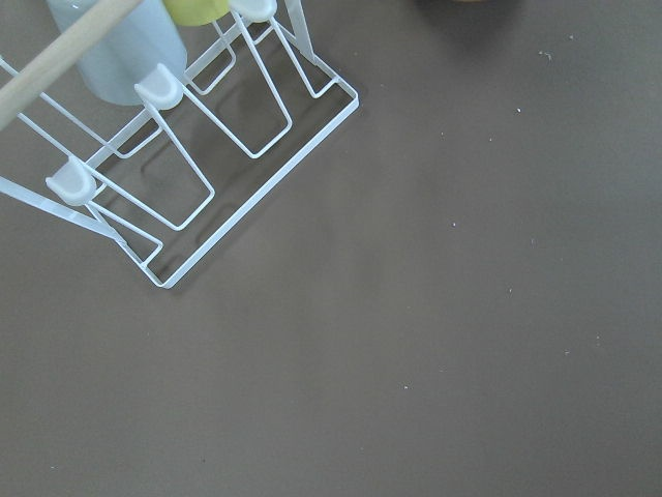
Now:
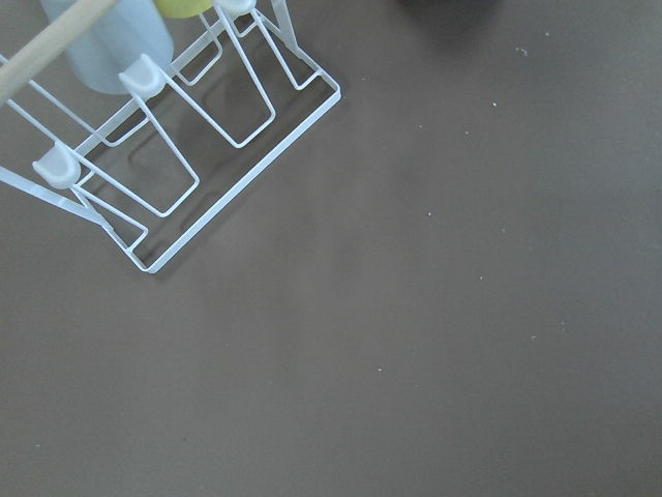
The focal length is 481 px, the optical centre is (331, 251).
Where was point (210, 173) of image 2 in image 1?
[226, 184]
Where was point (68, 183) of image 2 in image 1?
[83, 200]
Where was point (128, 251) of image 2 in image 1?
[143, 265]
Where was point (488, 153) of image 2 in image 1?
[514, 160]
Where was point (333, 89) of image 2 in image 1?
[351, 97]
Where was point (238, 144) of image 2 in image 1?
[254, 154]
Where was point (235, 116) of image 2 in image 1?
[250, 125]
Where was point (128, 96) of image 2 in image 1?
[140, 107]
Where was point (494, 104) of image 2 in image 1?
[519, 109]
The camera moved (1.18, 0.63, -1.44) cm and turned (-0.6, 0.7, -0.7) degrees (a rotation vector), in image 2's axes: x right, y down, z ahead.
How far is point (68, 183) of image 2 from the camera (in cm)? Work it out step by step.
Same point in image 1: (83, 200)
Lens distortion: small
With the camera's turn undone = (83, 200) rotated by (0.6, -0.7, 0.7) degrees = (76, 191)
Disparity in x = 76 - 68 = 8 px, too small to triangulate
Depth by eye ≈ 26.0 cm
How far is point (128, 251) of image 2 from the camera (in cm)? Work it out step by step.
Same point in image 1: (143, 265)
Lens distortion: small
With the camera's turn undone = (143, 265) rotated by (0.6, -0.7, 0.7) degrees = (136, 258)
Disparity in x = 136 - 128 = 8 px, too small to triangulate
Depth by eye ≈ 40.8 cm
